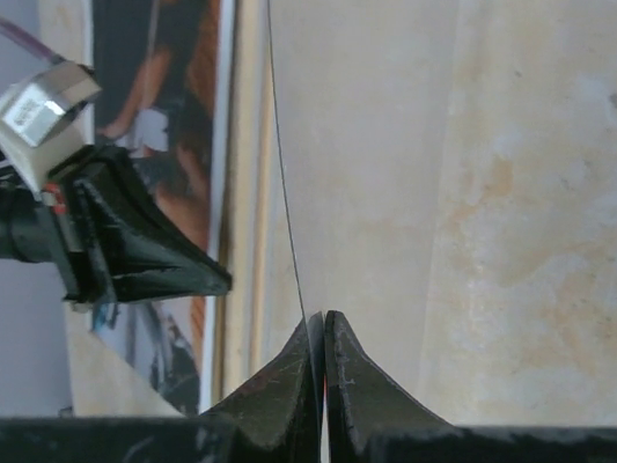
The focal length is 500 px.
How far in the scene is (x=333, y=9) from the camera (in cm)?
30.6

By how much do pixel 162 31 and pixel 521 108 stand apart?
1.132 feet

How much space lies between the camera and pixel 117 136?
547mm

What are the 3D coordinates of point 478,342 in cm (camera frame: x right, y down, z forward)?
(8.5, 5.5, 24.2)

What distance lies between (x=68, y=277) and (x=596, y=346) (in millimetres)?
313

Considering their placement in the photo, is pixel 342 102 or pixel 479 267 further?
pixel 342 102

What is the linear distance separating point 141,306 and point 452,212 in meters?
0.377

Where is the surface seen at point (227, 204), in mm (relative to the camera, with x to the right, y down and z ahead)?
(-63, -21, 400)

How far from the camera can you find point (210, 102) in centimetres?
40.5

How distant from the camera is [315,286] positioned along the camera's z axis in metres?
0.329

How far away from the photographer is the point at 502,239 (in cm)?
23.1

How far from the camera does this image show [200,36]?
16.06 inches

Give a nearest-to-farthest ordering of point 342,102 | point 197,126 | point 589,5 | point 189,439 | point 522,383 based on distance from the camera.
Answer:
point 189,439, point 589,5, point 522,383, point 342,102, point 197,126

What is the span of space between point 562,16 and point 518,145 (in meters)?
0.055

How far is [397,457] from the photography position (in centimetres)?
3.1

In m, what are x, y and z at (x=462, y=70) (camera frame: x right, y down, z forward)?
(0.075, -0.079, 0.243)

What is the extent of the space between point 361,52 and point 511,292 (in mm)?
159

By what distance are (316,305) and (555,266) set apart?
0.159 metres

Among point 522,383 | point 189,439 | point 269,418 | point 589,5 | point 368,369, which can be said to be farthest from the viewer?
point 522,383

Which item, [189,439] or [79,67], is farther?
[79,67]

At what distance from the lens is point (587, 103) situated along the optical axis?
0.658 feet

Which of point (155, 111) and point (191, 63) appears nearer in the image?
point (191, 63)

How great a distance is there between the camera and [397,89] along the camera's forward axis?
10.75 inches
